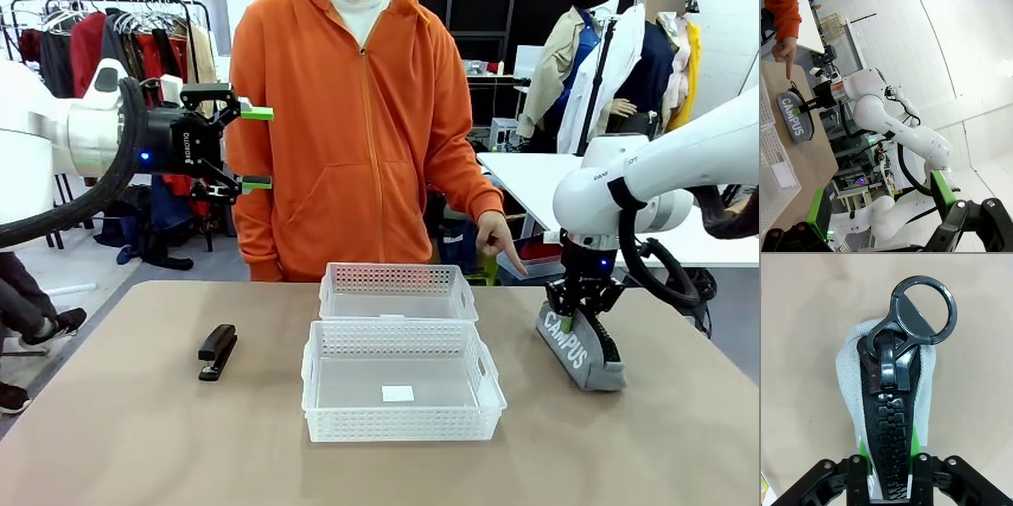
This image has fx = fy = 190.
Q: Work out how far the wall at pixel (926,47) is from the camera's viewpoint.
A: 12.4 feet
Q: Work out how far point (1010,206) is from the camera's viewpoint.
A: 8.6 feet
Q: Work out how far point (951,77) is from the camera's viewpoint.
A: 12.7 feet
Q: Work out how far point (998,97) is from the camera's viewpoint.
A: 12.7 feet
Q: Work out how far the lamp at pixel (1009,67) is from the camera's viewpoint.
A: 8.8 feet
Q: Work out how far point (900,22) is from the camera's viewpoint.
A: 12.1 feet
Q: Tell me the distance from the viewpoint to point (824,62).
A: 11.0 feet
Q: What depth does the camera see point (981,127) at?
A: 13.4 feet
